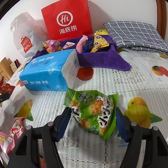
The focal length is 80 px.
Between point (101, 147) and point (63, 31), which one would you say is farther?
point (63, 31)

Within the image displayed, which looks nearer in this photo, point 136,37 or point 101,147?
point 101,147

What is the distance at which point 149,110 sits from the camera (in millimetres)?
96

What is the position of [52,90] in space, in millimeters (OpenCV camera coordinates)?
(-73, 14, 173)

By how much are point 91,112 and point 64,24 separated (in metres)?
0.401

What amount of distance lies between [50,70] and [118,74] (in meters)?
0.141

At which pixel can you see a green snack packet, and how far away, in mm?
(94, 113), 97 mm

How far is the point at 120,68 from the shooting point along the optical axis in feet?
0.581

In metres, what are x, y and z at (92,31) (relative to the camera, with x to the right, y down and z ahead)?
(0.033, -0.266, 0.338)

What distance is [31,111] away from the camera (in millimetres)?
146

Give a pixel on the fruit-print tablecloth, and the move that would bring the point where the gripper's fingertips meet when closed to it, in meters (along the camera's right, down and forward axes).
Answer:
[148, 90], offset (0.115, -0.031, -0.005)

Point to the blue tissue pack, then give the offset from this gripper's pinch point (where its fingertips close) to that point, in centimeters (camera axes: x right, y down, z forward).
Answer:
[47,72], offset (-8.2, -6.5, 1.0)

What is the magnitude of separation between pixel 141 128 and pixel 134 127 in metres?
0.010

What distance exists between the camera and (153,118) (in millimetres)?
84

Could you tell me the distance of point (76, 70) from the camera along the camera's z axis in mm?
190

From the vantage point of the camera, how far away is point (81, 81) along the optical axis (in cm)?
17.5

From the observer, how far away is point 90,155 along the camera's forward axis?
0.075 meters

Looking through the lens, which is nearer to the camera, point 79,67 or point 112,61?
point 112,61

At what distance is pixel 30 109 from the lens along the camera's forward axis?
15.1 cm

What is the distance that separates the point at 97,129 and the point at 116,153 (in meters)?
0.046

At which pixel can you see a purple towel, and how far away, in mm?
(103, 59), 184 mm
